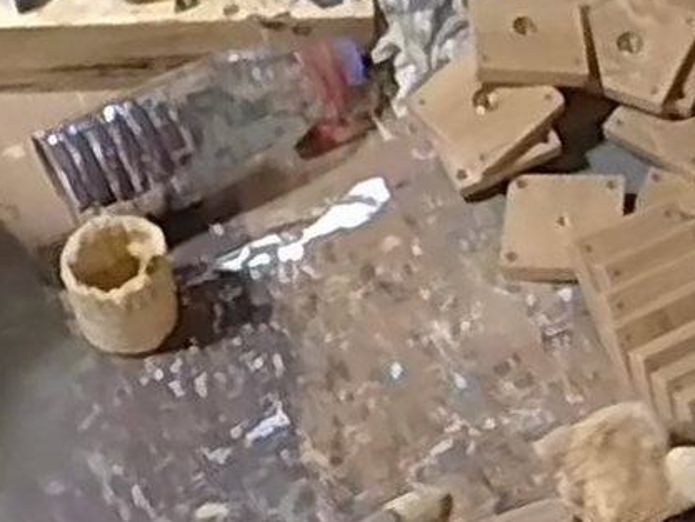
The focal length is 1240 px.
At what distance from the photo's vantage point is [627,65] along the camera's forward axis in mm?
900

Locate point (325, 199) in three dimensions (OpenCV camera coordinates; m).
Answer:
(-0.015, -0.045, 0.900)

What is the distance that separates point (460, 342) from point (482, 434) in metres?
0.070

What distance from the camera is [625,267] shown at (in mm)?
798

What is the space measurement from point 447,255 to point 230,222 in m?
0.157

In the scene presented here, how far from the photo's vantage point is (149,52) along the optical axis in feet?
2.989

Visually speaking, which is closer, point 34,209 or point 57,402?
point 57,402

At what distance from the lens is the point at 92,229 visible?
799 millimetres

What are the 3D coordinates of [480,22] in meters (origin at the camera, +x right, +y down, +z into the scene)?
(0.099, -0.176, 0.908)

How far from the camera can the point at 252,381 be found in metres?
0.816

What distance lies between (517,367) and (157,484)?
0.797ft

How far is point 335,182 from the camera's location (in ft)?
2.992

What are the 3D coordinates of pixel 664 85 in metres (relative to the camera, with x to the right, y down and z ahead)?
(0.229, -0.126, 0.881)

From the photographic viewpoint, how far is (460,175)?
0.892m

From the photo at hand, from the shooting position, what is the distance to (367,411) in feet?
2.623

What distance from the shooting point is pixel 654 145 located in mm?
904

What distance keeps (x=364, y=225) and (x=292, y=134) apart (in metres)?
0.084

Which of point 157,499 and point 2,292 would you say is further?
point 2,292

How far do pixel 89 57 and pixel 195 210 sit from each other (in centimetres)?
14.0

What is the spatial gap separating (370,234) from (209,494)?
22.9cm
